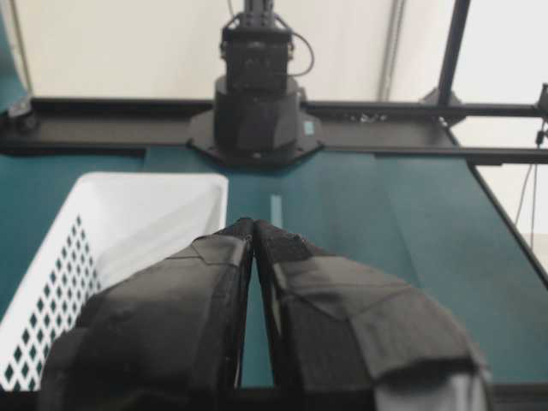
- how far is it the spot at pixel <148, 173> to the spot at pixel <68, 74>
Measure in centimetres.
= 92.2
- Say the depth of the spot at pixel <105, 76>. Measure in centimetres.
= 152.3
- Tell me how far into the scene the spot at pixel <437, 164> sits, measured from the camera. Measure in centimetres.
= 80.0
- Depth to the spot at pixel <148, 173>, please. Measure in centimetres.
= 75.7
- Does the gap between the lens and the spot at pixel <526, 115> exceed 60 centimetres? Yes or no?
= yes
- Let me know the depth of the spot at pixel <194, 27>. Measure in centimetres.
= 142.7
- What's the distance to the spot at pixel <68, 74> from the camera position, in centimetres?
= 152.8
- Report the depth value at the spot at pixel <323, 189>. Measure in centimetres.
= 73.4
